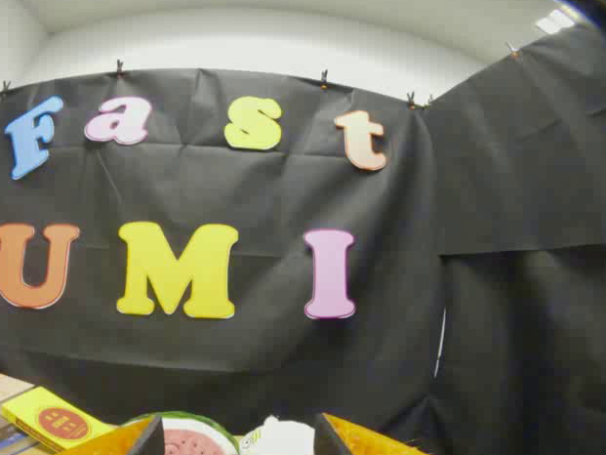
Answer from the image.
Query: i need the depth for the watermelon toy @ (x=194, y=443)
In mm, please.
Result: I'd say 468 mm.
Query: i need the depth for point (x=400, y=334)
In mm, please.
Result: I'd say 973 mm.
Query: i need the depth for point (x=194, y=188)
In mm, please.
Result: I'd say 911 mm.
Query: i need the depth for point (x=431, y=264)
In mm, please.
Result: I'd say 1080 mm.
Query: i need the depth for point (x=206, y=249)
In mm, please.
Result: I'd say 875 mm.
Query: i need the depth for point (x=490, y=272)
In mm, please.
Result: I'd say 889 mm.
